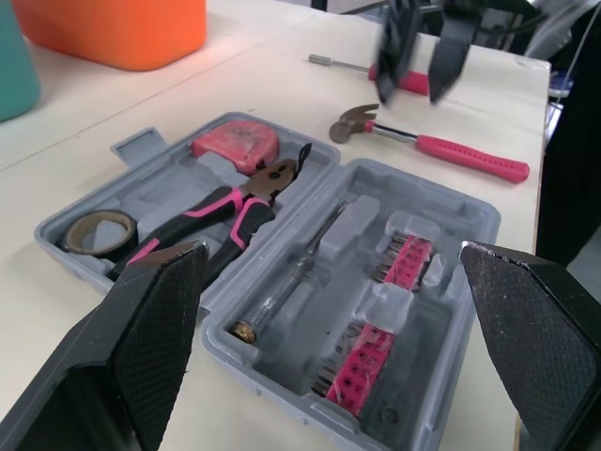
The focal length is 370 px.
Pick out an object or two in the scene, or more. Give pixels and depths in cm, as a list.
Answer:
- thin driver (290,281): 21.8 cm

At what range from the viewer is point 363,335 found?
18.8cm

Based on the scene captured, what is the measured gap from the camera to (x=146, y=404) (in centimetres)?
6.5

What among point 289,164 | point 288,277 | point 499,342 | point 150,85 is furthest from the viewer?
point 150,85

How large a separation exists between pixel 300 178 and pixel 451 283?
0.428ft

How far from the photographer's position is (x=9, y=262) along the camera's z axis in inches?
8.80

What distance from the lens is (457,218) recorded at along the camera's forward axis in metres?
0.27

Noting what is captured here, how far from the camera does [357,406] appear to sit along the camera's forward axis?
164 millimetres

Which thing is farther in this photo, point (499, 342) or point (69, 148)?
point (69, 148)

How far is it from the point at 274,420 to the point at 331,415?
30 mm

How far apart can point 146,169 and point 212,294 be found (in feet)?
0.42

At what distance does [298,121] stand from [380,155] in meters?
0.09

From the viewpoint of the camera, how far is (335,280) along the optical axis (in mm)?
223

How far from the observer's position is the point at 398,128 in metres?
0.38

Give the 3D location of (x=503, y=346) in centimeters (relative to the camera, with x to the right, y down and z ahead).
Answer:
(4.5, 2.7, 8.2)

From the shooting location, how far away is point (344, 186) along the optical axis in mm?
280

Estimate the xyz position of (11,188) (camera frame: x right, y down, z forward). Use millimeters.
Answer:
(-219, -27, 275)

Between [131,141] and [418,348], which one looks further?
[131,141]
